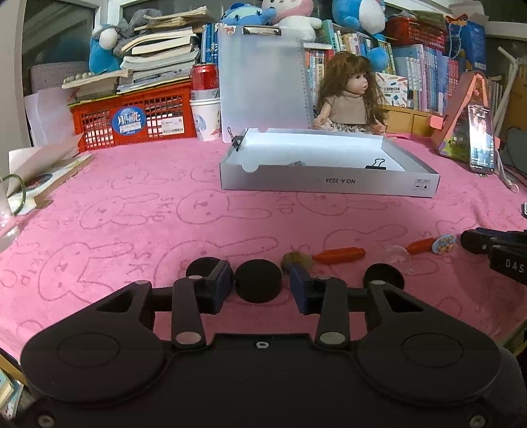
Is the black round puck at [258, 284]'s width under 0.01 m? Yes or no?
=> No
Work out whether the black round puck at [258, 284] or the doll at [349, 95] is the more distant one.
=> The doll
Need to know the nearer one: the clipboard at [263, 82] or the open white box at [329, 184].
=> The open white box
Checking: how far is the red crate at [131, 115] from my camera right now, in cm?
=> 55 cm
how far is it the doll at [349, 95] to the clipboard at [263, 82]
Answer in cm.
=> 21 cm
